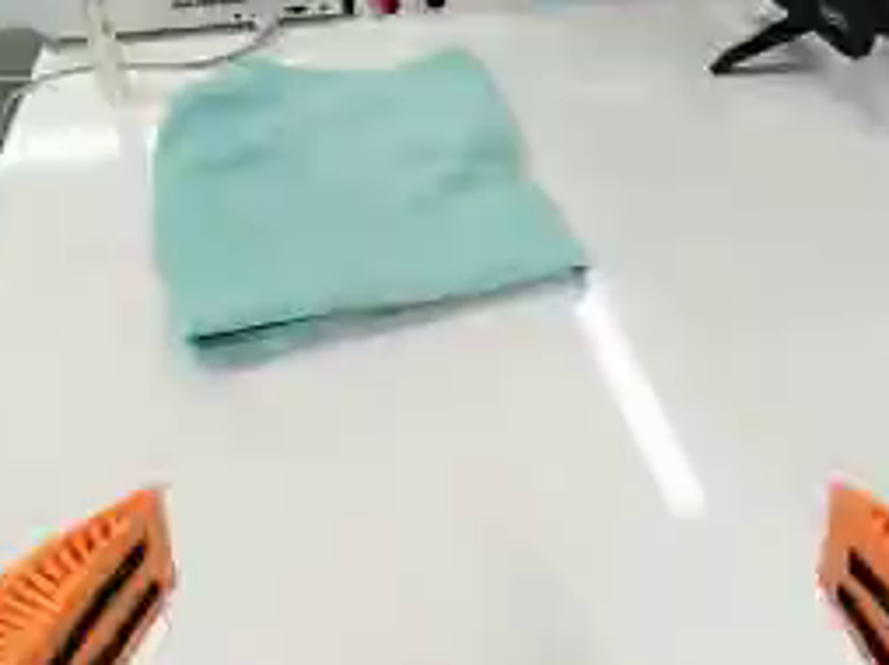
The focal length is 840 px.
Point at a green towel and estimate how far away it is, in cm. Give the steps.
Location: (330, 204)
Edges: (154, 237), (519, 139)
Apparent size = sqrt((519 - 154)^2 + (237 - 139)^2) = 378 px
Physical size: about 19.3 cm
Depth = focal length * physical size / apparent size = 840 * 19.3 / 378 = 42.9 cm
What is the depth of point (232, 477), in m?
0.29
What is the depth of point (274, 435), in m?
0.30
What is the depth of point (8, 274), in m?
0.38
